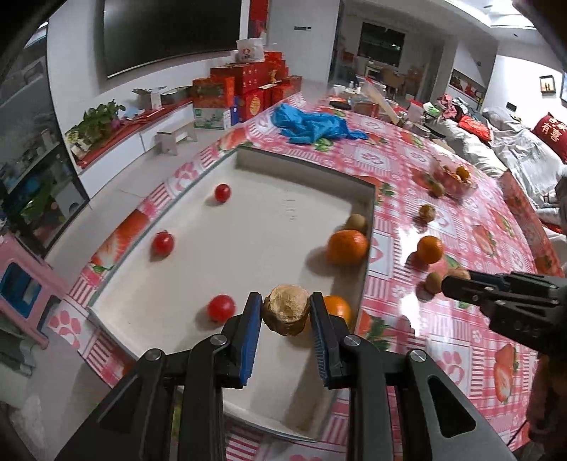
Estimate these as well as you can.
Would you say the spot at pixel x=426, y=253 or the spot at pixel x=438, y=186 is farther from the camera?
spot at pixel x=438, y=186
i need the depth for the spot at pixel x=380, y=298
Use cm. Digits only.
20.4
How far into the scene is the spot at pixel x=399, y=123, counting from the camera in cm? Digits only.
70.8
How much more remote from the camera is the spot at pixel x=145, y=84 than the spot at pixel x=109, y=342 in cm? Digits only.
101.1
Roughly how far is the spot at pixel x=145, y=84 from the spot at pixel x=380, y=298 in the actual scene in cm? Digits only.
205.8
